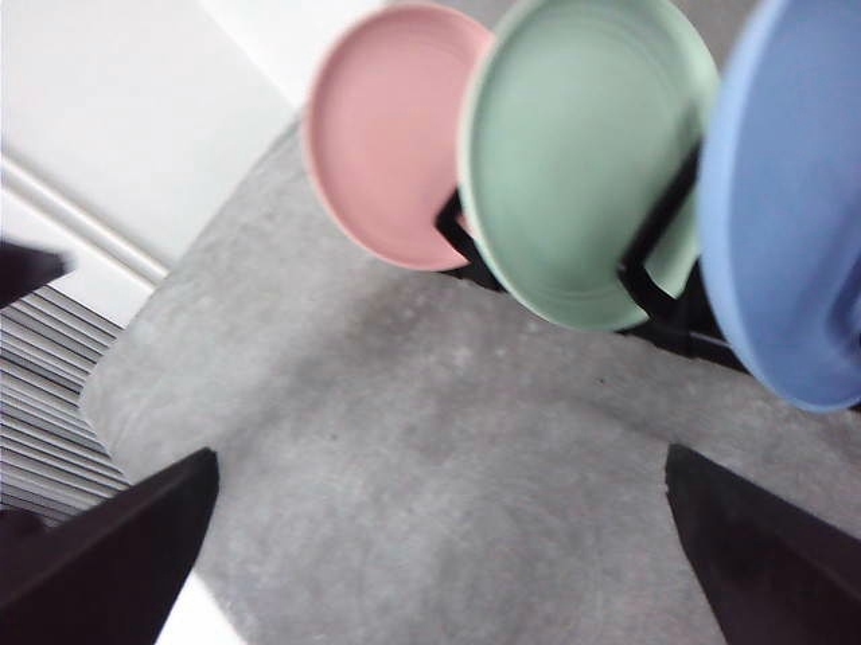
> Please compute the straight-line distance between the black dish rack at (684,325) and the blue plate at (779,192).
Between the black dish rack at (684,325) and the blue plate at (779,192), the distance is 119 mm.
